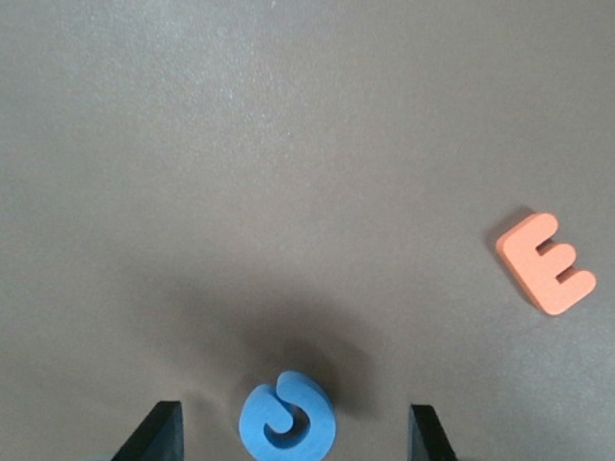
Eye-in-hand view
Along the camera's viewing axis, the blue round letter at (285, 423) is 0.16 m out.
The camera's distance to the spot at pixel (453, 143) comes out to 0.17 m.
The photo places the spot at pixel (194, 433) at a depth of 0.17 m.
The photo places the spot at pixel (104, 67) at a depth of 0.17 m.
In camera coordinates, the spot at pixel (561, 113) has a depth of 0.16 m.
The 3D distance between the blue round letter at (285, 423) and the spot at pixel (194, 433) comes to 0.03 m.
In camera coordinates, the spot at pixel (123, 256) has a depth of 0.17 m.
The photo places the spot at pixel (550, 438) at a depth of 0.17 m.
